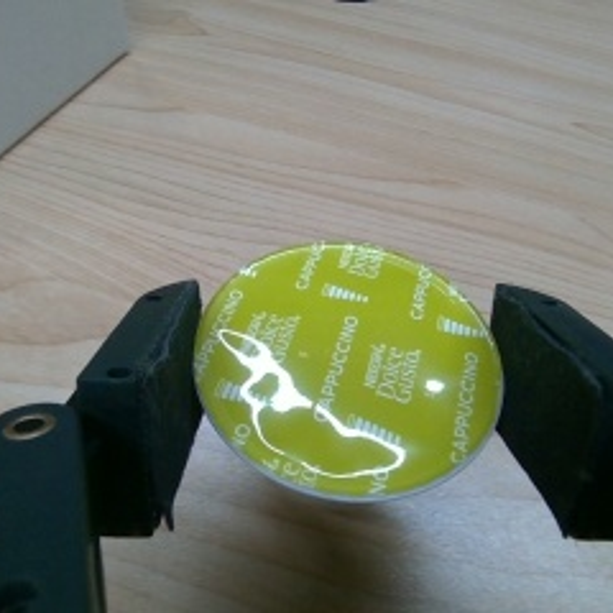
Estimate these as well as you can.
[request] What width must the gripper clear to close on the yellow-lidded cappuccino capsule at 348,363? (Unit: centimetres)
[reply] 4.9 cm
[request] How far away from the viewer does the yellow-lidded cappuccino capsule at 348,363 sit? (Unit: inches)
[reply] That's 3.5 in.
